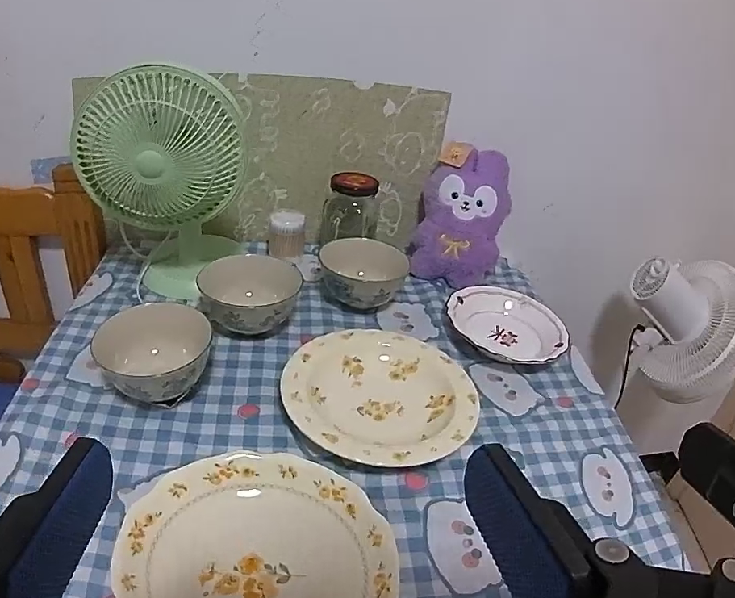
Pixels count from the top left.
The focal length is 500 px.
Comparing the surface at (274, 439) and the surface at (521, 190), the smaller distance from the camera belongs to the surface at (274, 439).
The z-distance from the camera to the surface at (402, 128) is 74.6 cm.
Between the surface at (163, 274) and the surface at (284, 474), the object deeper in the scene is the surface at (163, 274).
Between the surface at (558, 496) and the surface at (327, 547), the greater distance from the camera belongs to the surface at (558, 496).
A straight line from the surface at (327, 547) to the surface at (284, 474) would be 7.5 cm long.
